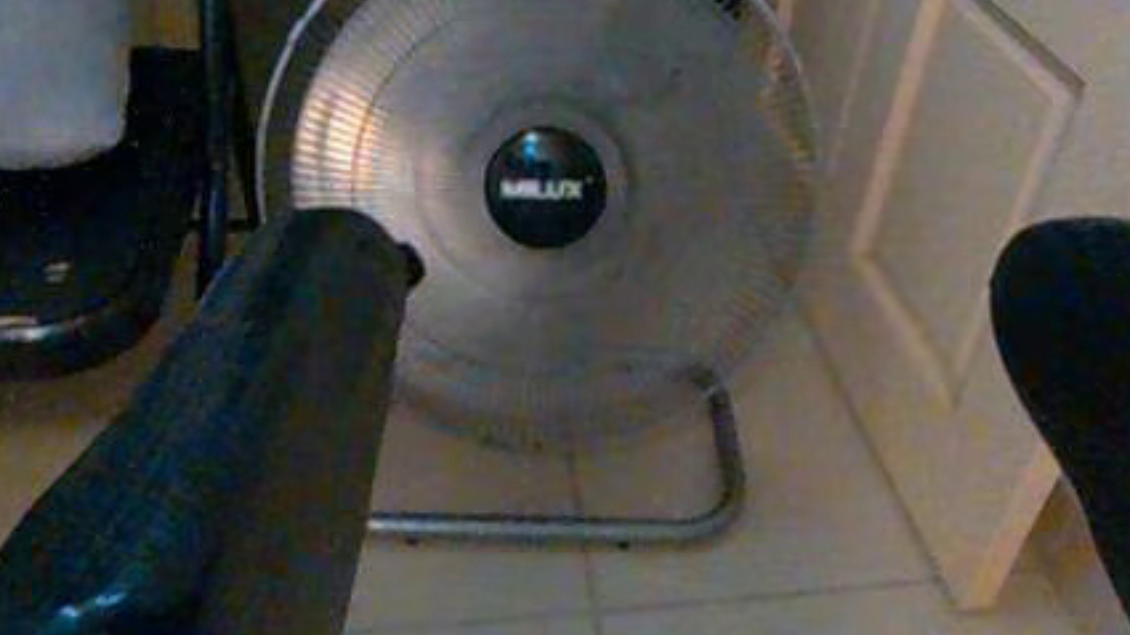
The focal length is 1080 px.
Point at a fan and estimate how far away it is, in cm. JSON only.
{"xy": [541, 83], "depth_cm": 81.6}
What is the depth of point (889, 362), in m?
1.02
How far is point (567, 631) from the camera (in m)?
0.87
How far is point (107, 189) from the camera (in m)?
0.72
